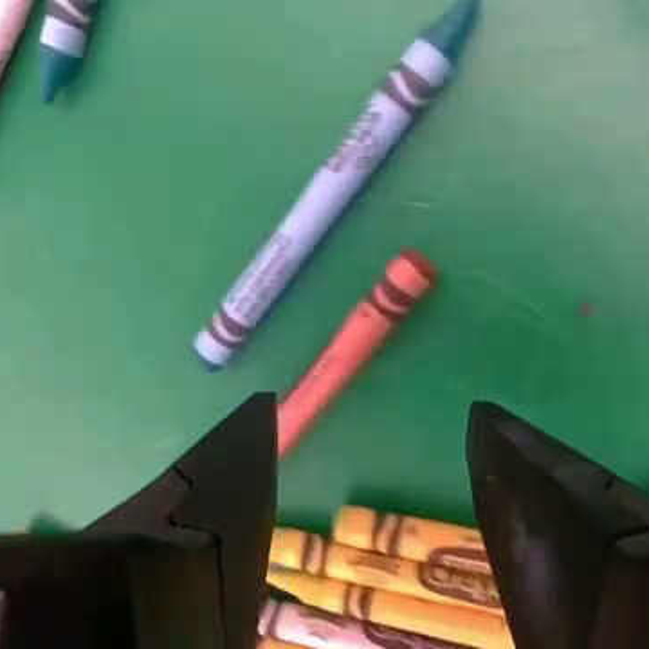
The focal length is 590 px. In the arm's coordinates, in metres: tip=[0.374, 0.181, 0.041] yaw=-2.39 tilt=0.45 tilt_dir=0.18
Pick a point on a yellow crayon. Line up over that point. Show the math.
Yellow crayon: at (395, 534)
Spot straight below the gripper: (403, 400)
Gap right in the picture ~ 0.001 m
Gap up in the picture ~ -0.027 m
Picture right, in the arm's axes = (cos(yaw), sin(yaw)) = (cos(-2.39), sin(-2.39)) = (-0.731, -0.683)
Picture up, in the arm's axes = (-sin(yaw), cos(yaw)) = (0.683, -0.731)
Move = gap right * picture right + gap up * picture up = 0.001 * (-0.731, -0.683) + (-0.027) * (0.683, -0.731) = (-0.019, 0.019) m
Target = tip + move = (0.374, 0.181) + (-0.019, 0.019) = (0.355, 0.200) m
Distance to move = sqrt((-0.019)**2 + 0.019**2) = 0.027 m
Lined up before the move (within 0.02 m)? 0.027 >= 0.02, so no
